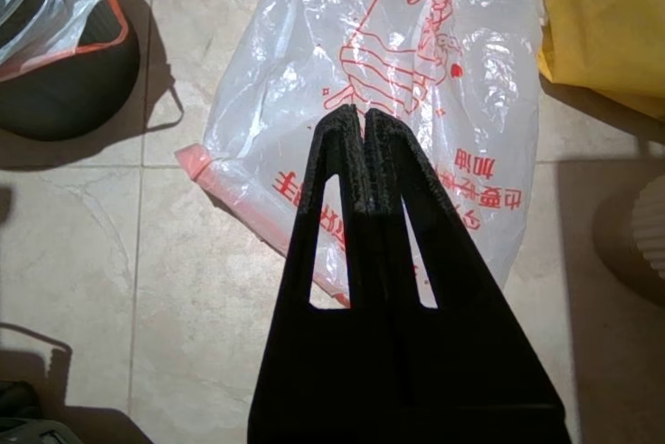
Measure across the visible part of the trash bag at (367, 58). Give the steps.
Physical span: about 32.7 cm
Opposite edges: (260, 0), (535, 148)
Span in pixels = sqrt((535 - 260)^2 + (148 - 0)^2) = 312 px
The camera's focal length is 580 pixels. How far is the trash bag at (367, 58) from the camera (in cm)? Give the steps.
Depth = focal length * physical span / span in pixels = 580 * 32.7 / 312 = 60.8 cm
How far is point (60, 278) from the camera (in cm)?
65.1
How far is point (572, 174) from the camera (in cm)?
67.0
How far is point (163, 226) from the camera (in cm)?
66.4
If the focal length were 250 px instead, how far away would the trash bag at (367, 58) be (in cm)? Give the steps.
Depth = focal length * physical span / span in pixels = 250 * 32.7 / 312 = 26.2 cm
